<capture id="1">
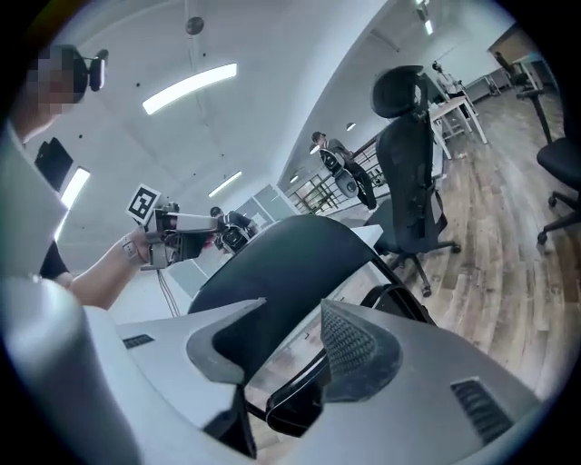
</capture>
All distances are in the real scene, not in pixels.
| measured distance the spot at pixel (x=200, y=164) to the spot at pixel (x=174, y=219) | 4.13m. |
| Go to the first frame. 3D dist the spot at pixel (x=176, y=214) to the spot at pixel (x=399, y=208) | 0.75m. |
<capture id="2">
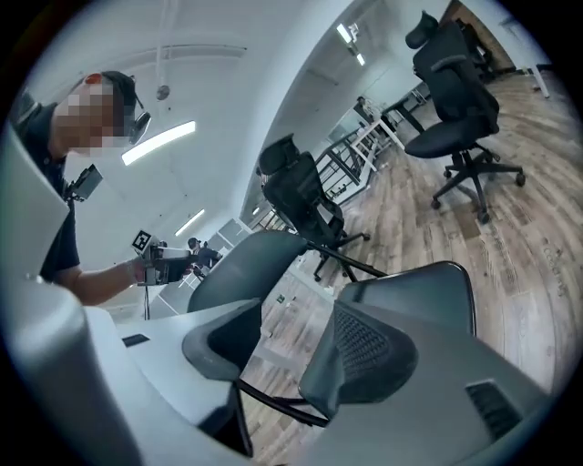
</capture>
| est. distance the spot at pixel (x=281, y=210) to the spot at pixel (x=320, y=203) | 0.32m. |
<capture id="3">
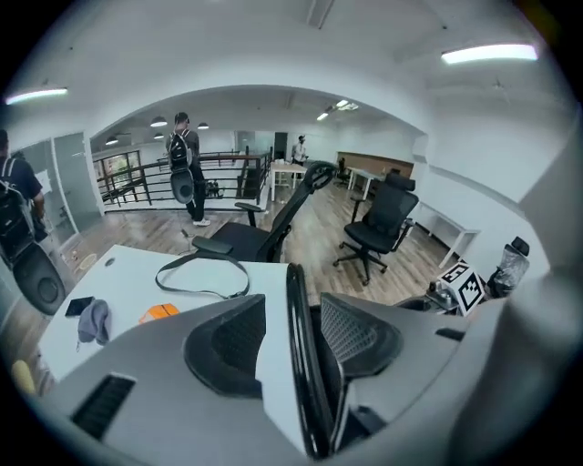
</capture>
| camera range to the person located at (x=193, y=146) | 1.44m. |
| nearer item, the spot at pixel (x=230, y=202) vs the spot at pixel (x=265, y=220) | The spot at pixel (x=265, y=220). |
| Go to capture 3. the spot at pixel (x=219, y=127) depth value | 4.37m. |
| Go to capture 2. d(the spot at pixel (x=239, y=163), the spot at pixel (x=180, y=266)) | 3.93m. |
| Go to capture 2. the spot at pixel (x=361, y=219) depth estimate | 1.63m. |
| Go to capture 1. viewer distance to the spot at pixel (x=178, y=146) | 2.13m. |
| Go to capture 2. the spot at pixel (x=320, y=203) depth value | 1.03m. |
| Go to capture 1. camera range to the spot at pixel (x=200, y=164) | 3.10m. |
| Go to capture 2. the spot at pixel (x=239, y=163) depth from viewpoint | 3.45m. |
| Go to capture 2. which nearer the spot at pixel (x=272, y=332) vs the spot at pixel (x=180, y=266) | The spot at pixel (x=180, y=266). |
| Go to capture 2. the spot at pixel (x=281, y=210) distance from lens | 0.92m. |
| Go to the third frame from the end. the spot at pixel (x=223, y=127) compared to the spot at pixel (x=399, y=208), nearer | The spot at pixel (x=399, y=208). |
